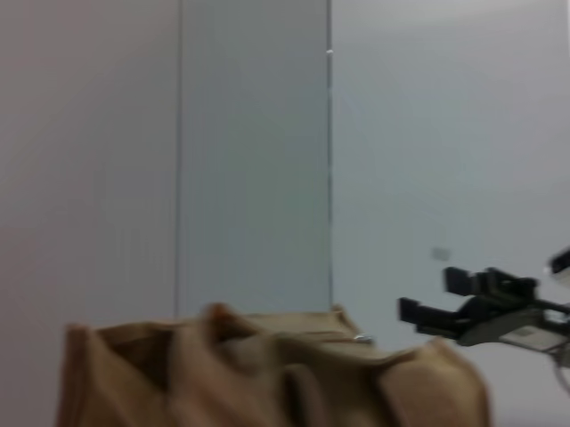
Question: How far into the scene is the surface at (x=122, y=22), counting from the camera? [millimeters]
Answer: Approximately 576mm

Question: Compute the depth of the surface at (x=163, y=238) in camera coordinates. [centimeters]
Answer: Approximately 61.6cm

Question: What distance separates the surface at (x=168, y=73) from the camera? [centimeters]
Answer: Approximately 63.2cm

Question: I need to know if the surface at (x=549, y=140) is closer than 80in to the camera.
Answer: Yes

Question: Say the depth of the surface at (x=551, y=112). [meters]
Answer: Approximately 0.791m

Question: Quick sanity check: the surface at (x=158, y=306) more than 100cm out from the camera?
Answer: No

